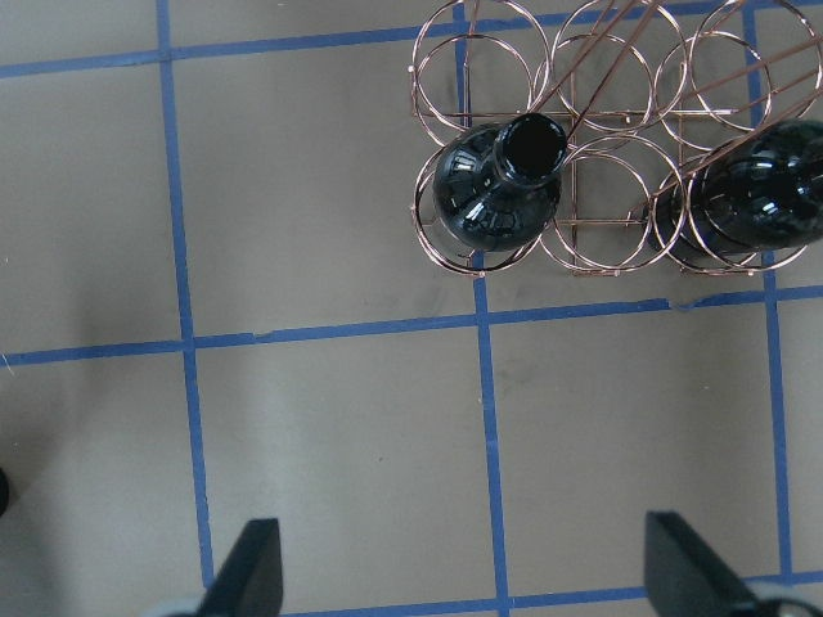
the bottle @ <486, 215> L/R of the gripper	right
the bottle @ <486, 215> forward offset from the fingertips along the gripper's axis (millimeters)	166
